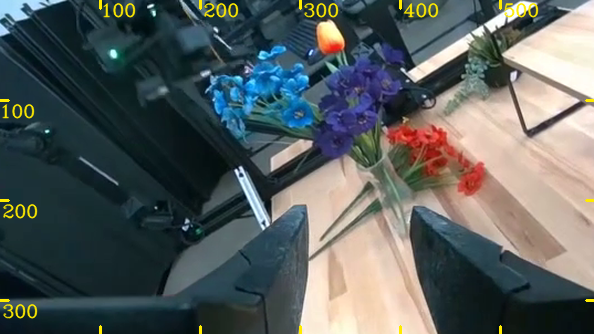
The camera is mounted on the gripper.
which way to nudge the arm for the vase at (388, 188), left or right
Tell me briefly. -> Right, judging by the image.
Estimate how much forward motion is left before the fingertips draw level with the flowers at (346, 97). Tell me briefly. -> 26.7 centimetres.
